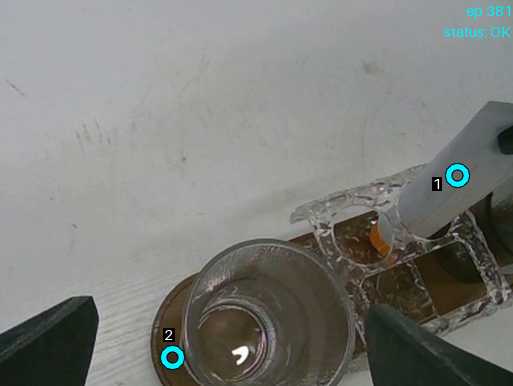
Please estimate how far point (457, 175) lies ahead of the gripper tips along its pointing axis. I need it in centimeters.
10.8 cm
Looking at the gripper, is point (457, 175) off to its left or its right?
Right
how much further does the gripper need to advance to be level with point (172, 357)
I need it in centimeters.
7.5 cm
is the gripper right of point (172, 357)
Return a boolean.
True
